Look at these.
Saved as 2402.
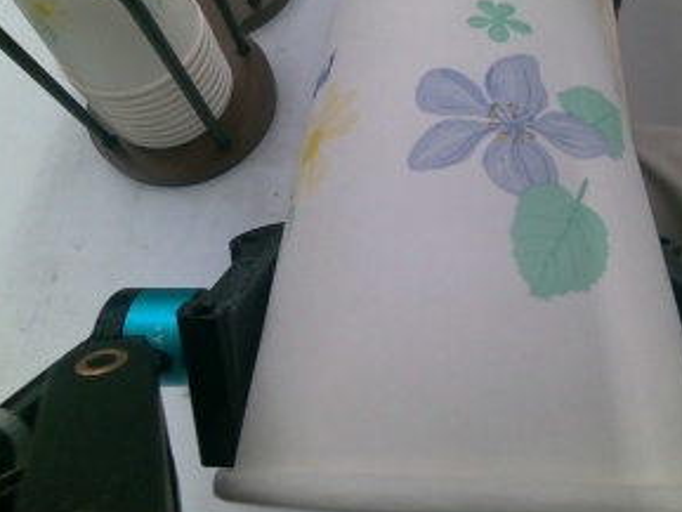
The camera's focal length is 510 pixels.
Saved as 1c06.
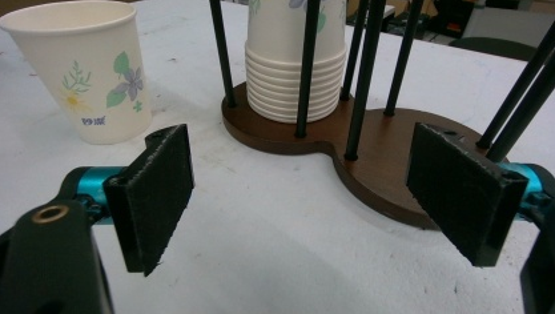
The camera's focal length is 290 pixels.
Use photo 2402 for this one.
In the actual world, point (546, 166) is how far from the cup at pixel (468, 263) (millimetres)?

Around 20 mm

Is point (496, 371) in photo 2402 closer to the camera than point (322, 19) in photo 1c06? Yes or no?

Yes

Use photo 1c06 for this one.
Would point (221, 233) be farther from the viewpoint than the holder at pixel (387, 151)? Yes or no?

No

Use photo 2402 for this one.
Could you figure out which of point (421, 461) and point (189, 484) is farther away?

Point (189, 484)

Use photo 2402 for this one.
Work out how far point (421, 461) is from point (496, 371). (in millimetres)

Around 14 mm

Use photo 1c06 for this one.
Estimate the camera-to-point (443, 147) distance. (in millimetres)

Around 87 mm

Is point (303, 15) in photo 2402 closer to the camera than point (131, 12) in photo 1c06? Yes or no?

No

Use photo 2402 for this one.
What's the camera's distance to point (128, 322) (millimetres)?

Around 72 mm

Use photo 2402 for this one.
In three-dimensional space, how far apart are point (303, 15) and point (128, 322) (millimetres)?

Around 300 mm

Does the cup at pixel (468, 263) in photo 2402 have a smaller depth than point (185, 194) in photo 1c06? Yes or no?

Yes

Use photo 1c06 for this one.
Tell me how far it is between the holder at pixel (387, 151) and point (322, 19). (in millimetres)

Around 89 mm

